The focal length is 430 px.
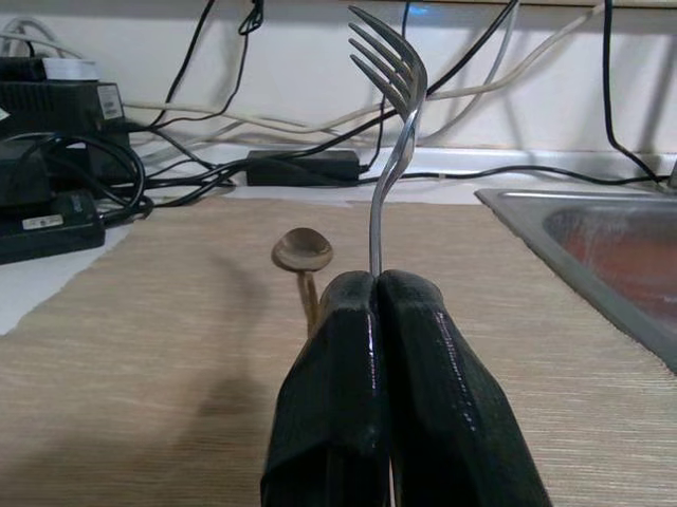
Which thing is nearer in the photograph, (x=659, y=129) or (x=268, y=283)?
(x=268, y=283)

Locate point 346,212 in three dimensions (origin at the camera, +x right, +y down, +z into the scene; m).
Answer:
(0.005, -0.037, 0.415)

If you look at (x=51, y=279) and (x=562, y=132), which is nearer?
(x=51, y=279)

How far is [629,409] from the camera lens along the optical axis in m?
0.182

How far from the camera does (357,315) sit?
74 mm

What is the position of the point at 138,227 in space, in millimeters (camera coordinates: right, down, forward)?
(-177, -21, 369)

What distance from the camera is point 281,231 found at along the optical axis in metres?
0.366

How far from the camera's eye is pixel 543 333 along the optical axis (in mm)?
235

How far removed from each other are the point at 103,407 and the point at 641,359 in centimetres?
25.8

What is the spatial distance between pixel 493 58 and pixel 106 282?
47.5 centimetres

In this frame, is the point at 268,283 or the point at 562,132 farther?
the point at 562,132

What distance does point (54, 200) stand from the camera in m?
0.337

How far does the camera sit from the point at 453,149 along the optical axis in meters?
0.557

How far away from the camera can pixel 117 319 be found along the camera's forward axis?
0.242 metres

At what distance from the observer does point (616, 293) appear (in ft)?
0.919

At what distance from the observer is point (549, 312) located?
0.256 meters

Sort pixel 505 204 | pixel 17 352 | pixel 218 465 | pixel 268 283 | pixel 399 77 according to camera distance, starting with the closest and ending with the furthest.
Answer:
pixel 399 77, pixel 218 465, pixel 17 352, pixel 268 283, pixel 505 204

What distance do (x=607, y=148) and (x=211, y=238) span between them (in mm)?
524

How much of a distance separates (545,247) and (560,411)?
0.197 m

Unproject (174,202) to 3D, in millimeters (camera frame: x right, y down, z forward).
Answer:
(-163, -48, 412)

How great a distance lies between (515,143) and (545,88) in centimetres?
7.3

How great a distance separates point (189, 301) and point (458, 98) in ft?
1.374

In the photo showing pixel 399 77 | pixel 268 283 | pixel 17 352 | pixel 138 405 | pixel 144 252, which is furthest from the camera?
pixel 144 252
